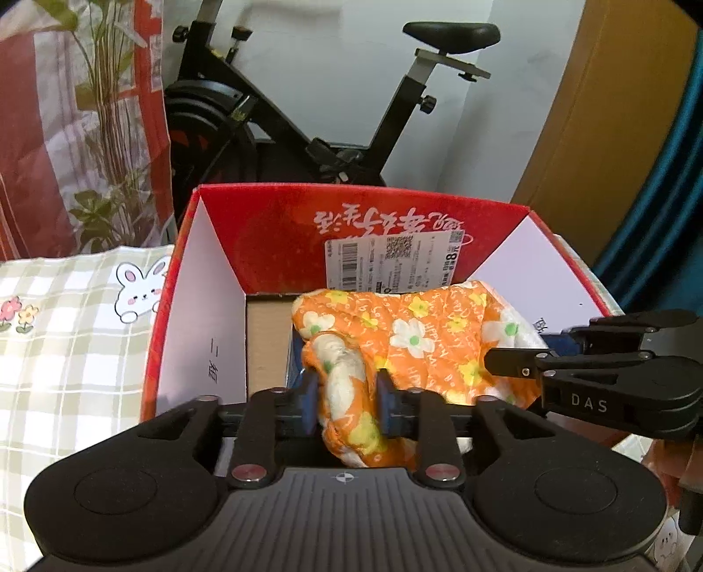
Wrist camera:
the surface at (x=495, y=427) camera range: 8 cm
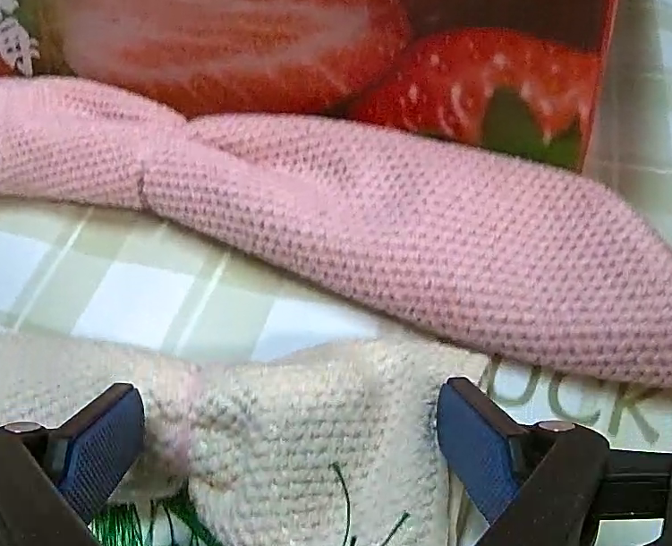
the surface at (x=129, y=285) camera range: 23 cm
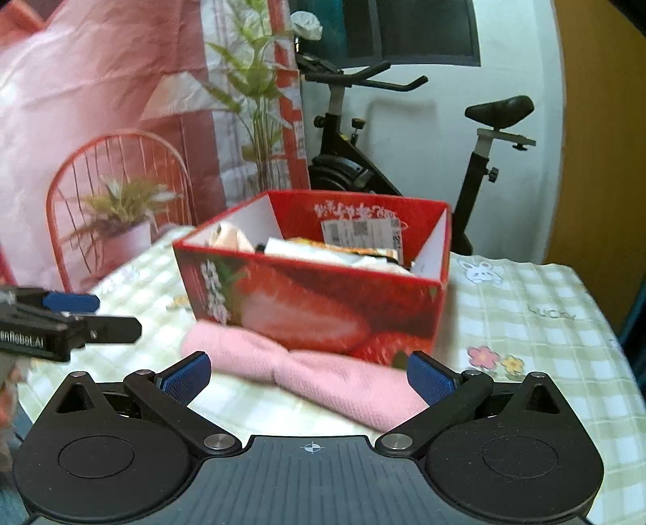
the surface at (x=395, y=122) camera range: 118 cm
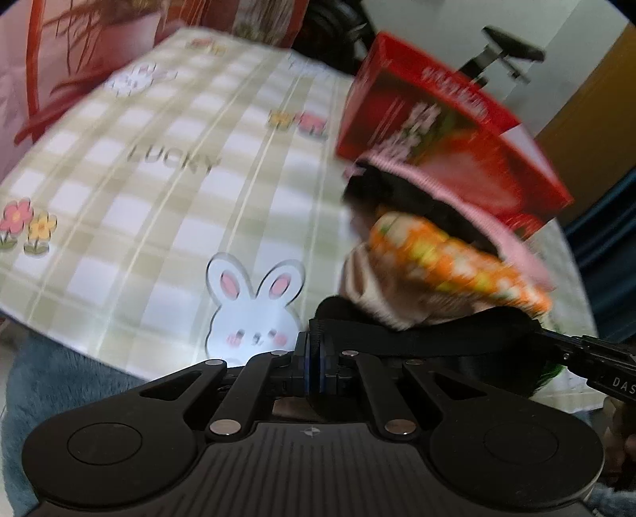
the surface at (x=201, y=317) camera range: 19 cm
